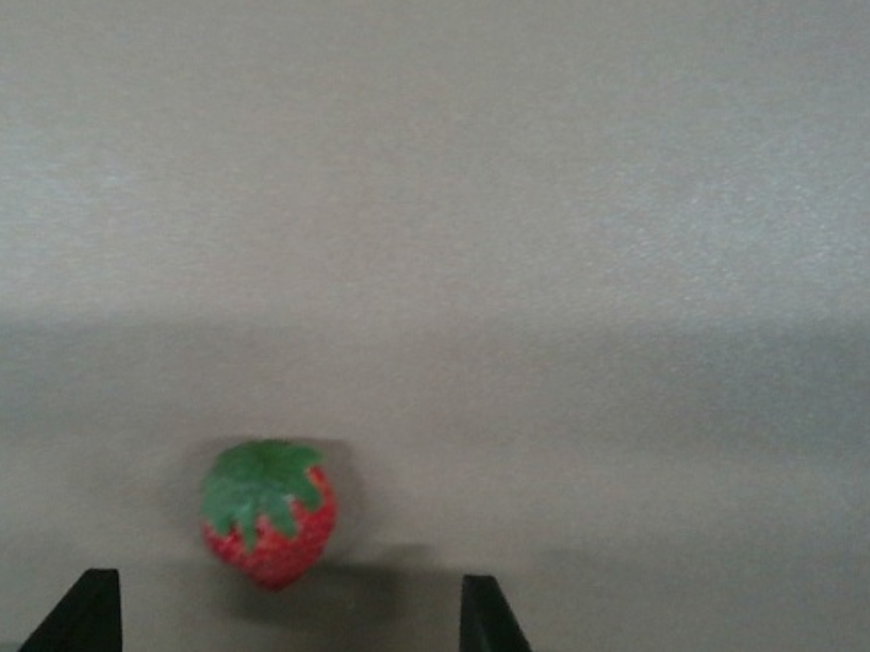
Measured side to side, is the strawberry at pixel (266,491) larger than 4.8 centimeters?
No.
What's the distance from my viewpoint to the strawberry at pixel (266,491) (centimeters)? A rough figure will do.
About 15 centimeters.
